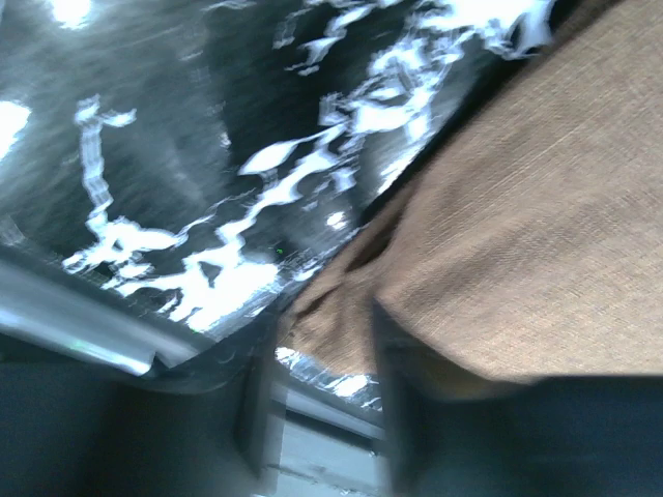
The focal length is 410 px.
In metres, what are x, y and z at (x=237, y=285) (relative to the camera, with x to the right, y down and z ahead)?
(-0.036, 0.012, 0.152)

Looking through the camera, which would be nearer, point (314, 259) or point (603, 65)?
point (603, 65)

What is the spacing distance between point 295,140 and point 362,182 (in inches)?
0.96

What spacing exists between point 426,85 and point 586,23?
0.127 ft

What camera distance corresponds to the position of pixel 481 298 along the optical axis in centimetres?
16.7

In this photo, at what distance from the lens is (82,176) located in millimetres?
115

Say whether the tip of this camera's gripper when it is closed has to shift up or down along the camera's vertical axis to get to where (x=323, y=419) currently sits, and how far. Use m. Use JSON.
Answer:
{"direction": "down", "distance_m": 0.083}

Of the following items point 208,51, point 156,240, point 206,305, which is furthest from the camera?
point 206,305

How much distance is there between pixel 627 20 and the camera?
94 millimetres

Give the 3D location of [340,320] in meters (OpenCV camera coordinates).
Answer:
(0.003, 0.029, 0.172)

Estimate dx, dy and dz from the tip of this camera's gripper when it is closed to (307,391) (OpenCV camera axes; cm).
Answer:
(-1.2, 5.6, 6.9)

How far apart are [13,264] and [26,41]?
0.268ft

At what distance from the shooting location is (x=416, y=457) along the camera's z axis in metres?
0.070

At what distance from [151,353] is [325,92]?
143mm

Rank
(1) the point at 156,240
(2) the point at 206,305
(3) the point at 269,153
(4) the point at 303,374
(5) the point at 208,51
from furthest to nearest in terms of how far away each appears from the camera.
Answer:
(4) the point at 303,374, (2) the point at 206,305, (1) the point at 156,240, (3) the point at 269,153, (5) the point at 208,51

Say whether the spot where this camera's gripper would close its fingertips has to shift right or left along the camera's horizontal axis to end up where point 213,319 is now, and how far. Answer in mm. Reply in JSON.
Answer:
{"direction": "left", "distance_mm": 47}

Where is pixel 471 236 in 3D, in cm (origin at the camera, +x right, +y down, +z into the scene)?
(4.9, -0.6, 14.1)

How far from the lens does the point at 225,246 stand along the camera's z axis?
0.138 metres

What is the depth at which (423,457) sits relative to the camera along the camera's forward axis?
0.066 metres

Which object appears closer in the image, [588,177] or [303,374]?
[588,177]

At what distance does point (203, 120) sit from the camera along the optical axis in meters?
0.105

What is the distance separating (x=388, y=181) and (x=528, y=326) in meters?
0.111

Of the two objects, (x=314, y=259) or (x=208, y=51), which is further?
(x=314, y=259)

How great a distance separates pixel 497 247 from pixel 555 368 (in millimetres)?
112

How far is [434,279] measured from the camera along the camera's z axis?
6.18 inches

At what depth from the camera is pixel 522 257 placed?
0.151 meters

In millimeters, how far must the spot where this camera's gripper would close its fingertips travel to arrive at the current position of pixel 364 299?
20
